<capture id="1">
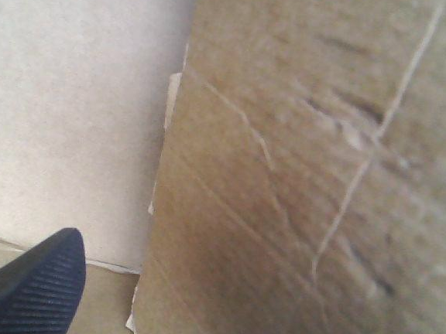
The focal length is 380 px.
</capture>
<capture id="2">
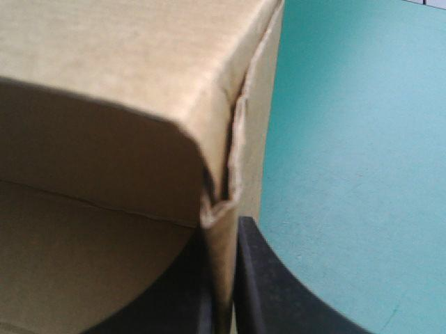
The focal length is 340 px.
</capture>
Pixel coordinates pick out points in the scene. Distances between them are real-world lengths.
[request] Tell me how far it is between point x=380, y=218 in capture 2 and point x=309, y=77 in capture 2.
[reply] About 17.1 cm.
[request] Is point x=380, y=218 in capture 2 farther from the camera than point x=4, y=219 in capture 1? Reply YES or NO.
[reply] YES.
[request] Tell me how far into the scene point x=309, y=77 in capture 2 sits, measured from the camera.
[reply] About 37.4 cm.
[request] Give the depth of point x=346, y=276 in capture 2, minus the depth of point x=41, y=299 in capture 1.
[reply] 15.0 cm.
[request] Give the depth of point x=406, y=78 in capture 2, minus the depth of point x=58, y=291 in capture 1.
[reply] 26.5 cm.
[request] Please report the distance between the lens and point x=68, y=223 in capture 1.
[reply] About 19.0 cm.
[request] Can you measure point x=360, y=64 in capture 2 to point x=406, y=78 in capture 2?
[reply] About 5.0 cm.
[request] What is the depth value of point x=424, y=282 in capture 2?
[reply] About 24.0 cm.
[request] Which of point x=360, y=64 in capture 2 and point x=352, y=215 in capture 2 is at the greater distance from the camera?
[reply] Point x=360, y=64 in capture 2.
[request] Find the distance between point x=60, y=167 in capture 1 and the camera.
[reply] About 18.0 cm.
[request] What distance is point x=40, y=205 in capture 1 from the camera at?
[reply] About 18.6 cm.
